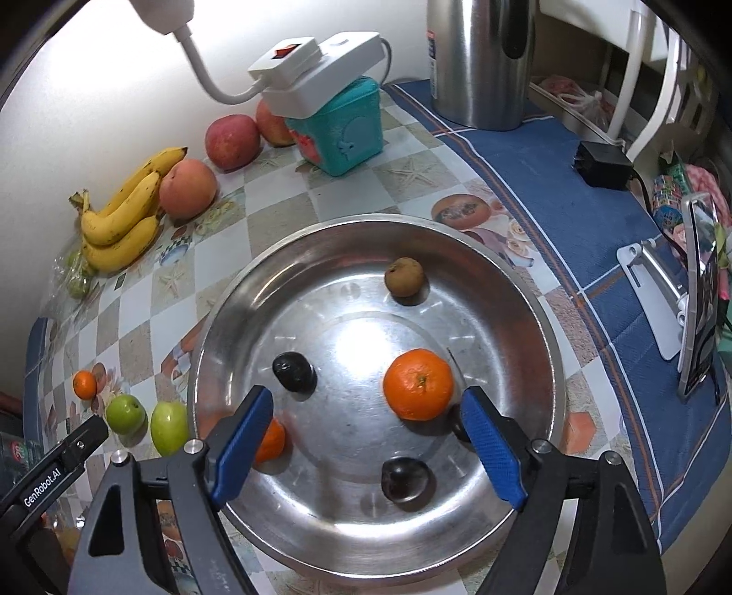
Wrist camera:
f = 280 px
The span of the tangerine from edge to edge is 3.9 cm.
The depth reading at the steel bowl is 14.7 cm.
